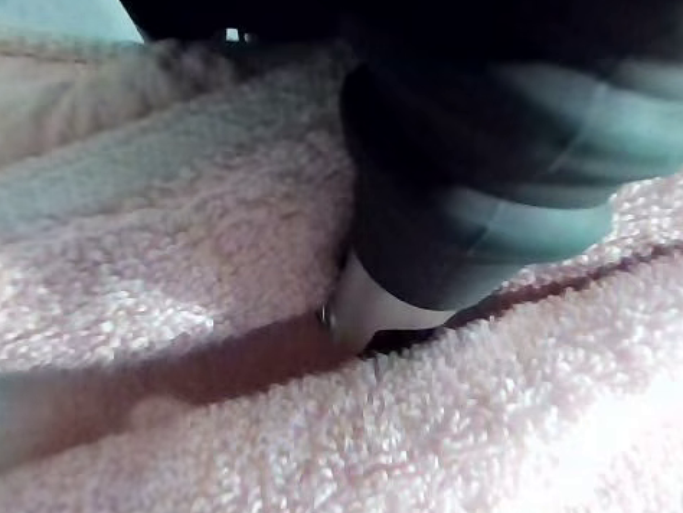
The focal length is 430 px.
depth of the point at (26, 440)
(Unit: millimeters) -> Seen from the camera, the point at (26, 440) lies at a depth of 149 mm.
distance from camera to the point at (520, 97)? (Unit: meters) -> In this image, the depth of the point at (520, 97) is roughly 0.07 m.
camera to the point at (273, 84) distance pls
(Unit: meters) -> The estimated depth of the point at (273, 84) from the camera is 0.10 m.
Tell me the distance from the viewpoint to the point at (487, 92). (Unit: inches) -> Along the camera's viewing axis, the point at (487, 92) is 3 in out.
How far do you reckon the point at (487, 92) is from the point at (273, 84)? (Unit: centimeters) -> The distance from the point at (487, 92) to the point at (273, 84) is 5 cm.
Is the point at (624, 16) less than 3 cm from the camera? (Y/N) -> N.
